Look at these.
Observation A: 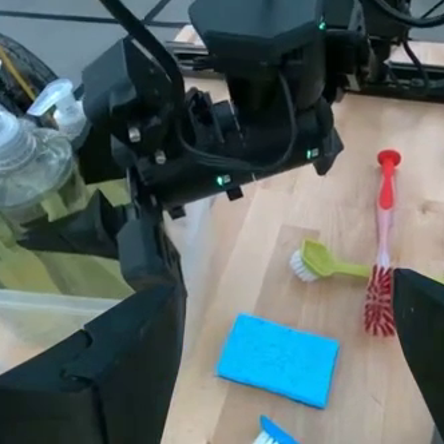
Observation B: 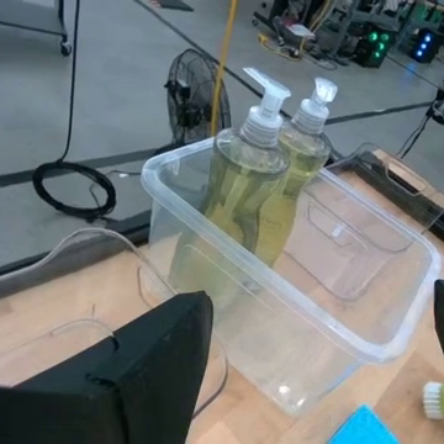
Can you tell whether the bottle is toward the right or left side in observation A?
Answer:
left
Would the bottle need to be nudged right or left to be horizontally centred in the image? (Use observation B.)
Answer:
left
